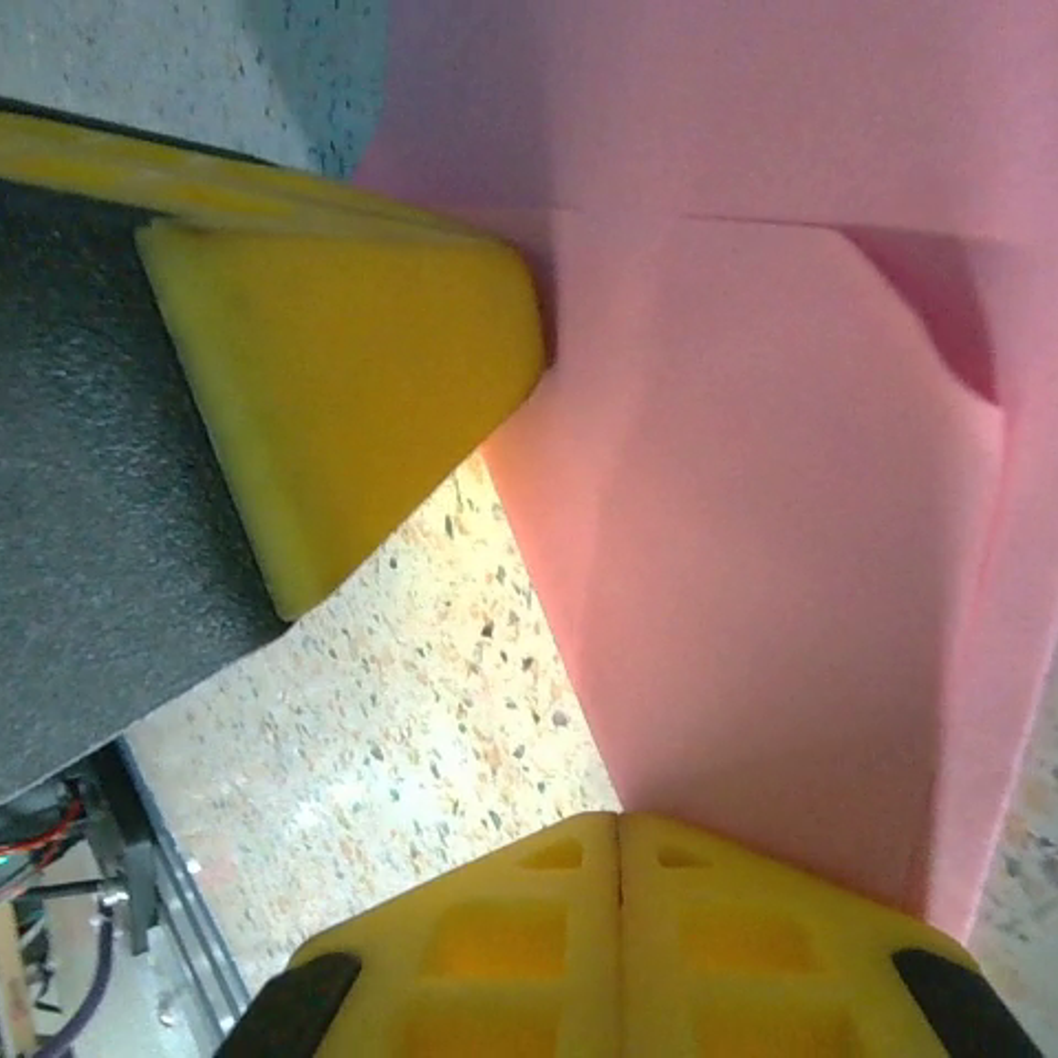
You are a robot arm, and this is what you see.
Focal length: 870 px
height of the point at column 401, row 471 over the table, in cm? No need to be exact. Its height is 2cm.
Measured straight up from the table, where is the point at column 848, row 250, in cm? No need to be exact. Its height is 0cm.
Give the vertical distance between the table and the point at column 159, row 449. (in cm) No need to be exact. It's 4cm up.
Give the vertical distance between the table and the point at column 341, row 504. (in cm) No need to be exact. Its height is 3cm.
